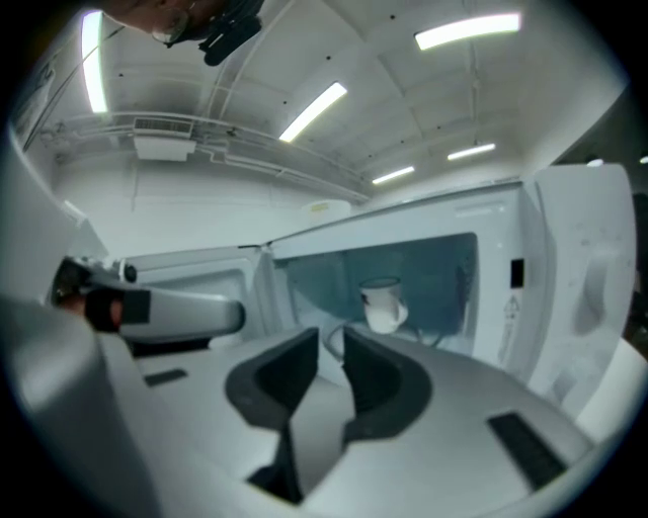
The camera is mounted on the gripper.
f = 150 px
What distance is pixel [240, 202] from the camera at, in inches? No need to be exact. 109 inches
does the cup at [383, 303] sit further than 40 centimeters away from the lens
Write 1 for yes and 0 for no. 0
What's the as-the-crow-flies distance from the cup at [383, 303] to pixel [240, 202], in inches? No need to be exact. 131 inches
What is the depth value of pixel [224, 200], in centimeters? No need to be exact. 255 centimeters
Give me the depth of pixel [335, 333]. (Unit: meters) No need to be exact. 0.30 meters
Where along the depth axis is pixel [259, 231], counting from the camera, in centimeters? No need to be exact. 297 centimeters
